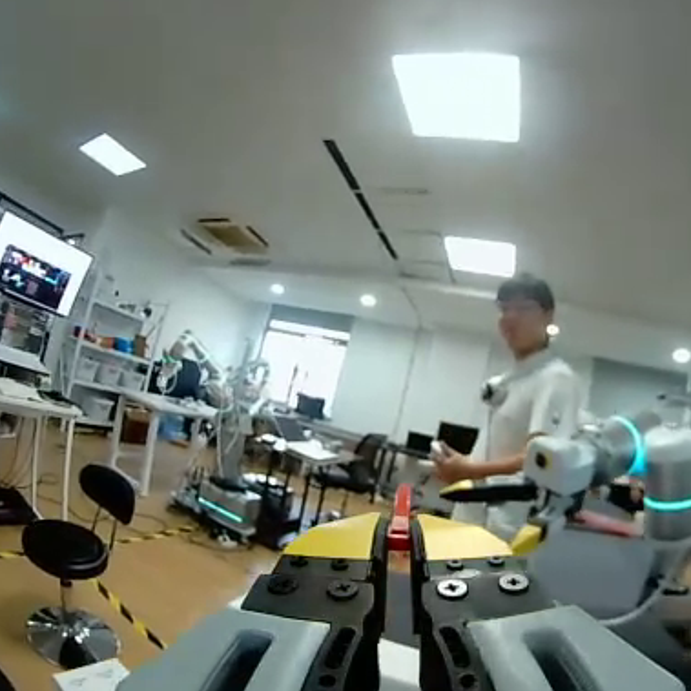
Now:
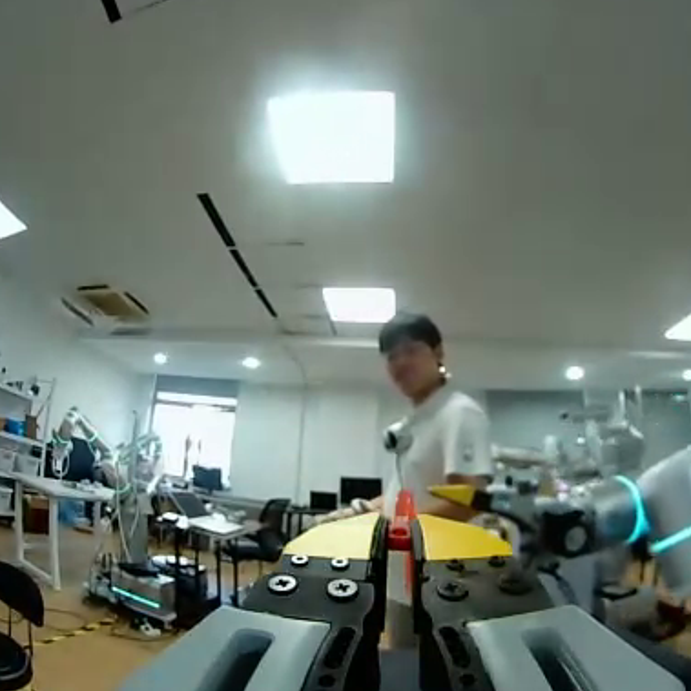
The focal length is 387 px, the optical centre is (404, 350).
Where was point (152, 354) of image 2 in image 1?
[269, 285]
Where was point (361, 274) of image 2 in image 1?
[484, 228]
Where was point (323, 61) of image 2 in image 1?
[446, 22]
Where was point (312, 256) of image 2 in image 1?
[436, 205]
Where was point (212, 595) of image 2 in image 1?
[294, 517]
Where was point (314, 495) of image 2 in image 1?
[412, 435]
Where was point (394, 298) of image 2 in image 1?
[515, 254]
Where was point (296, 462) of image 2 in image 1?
[399, 400]
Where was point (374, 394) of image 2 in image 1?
[486, 343]
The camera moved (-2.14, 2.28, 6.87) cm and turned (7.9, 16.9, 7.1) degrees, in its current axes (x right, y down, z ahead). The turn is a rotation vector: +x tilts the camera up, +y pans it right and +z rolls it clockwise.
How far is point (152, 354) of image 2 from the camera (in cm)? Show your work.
In image 1: (269, 285)
Lens distortion: too large to triangulate
Depth by eye ~ 427.0 cm
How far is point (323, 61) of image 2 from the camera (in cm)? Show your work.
In image 1: (446, 22)
Lens distortion: too large to triangulate
Depth by eye ~ 125.6 cm
